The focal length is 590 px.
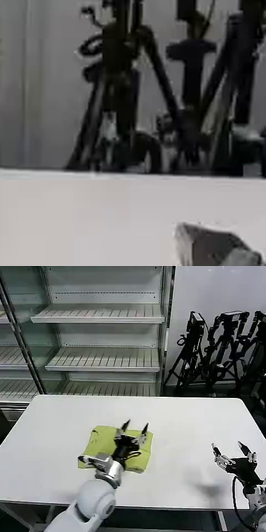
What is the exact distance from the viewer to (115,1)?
1209 millimetres

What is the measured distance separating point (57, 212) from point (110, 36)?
682 mm

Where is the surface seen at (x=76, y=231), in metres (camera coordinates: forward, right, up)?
(0.527, -0.052, -0.089)

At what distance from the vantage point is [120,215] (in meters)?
0.563

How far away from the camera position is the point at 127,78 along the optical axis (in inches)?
43.43

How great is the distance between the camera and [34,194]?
597 mm

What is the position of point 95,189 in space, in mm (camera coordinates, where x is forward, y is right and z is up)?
(619, -41, -59)

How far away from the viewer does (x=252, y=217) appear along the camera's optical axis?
584 mm

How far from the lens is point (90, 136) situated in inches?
47.45

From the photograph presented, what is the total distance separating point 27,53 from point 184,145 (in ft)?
1.642

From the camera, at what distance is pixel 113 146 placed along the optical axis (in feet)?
3.816

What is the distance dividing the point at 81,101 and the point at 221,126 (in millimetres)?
510

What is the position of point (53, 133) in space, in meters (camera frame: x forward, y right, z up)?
(1.641, -0.228, 0.000)

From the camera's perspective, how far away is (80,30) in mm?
1589

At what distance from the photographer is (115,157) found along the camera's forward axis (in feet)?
3.813

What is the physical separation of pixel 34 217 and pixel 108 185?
11.0cm
